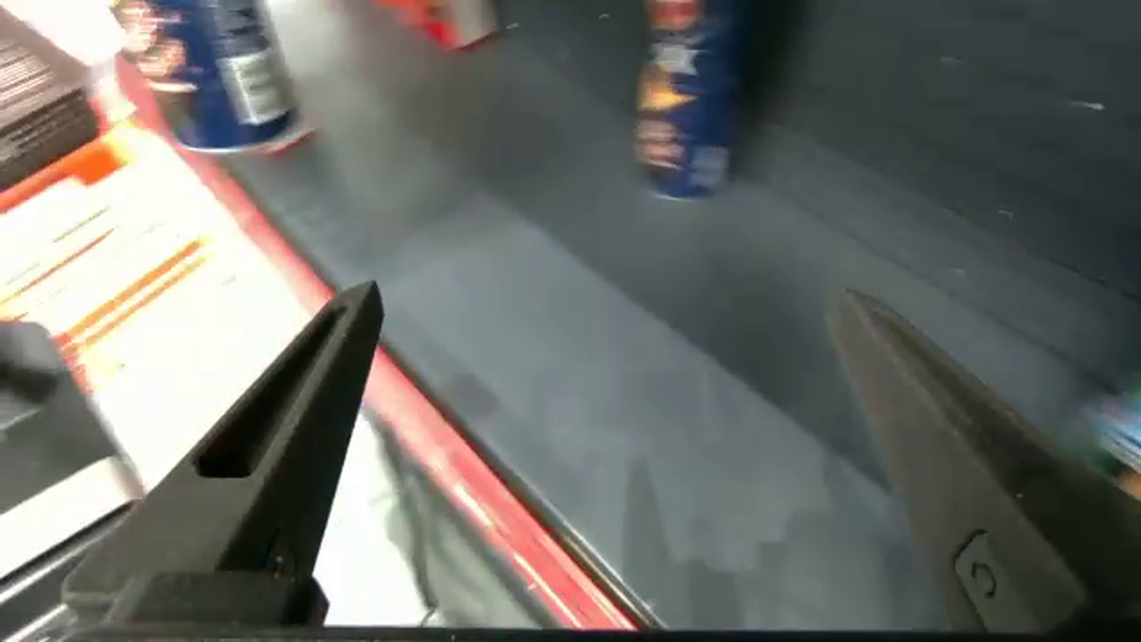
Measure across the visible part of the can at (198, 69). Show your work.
Physical size ~ 9.4 cm
Edge pixels: (148, 85), (273, 46)
Size in the image = sqrt((273 - 148)**2 + (85 - 46)**2) = 131 px
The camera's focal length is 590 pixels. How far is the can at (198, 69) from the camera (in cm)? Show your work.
Depth = focal length * physical size / size in the image = 590 * 9.4 / 131 = 42.3 cm
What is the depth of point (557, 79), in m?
0.543
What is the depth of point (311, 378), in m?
0.092
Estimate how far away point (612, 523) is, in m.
0.332
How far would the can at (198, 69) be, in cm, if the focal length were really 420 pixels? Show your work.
Depth = focal length * physical size / size in the image = 420 * 9.4 / 131 = 30.1 cm
